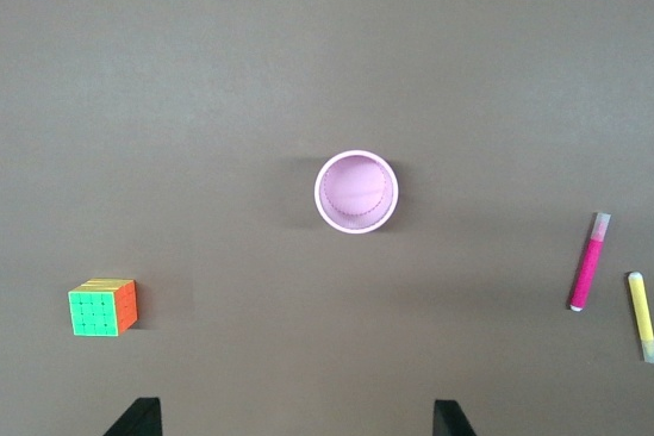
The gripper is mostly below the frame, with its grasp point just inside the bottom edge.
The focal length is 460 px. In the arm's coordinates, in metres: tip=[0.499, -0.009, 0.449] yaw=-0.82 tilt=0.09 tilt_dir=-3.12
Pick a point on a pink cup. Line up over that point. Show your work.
Pink cup: pixel (356, 192)
Spot straight below the gripper: (340, 247)
Offset right in the image: about 0.022 m
Offset up in the image: about 0.071 m
Image right, in the arm's axes = (cos(yaw), sin(yaw)) = (cos(-0.82), sin(-0.82)) = (0.682, -0.731)
Image up, in the arm's axes = (-sin(yaw), cos(yaw)) = (0.731, 0.682)
Move = offset right * image right + offset up * image up = 0.022 * (0.682, -0.731) + 0.071 * (0.731, 0.682) = (0.067, 0.032) m
Target = tip + move = (0.499, -0.009) + (0.067, 0.032) = (0.566, 0.023) m
Distance to move = sqrt(0.067^2 + 0.032^2) = 0.074 m
Lined up already (within 0.02 m)? 0.074 >= 0.02, so no
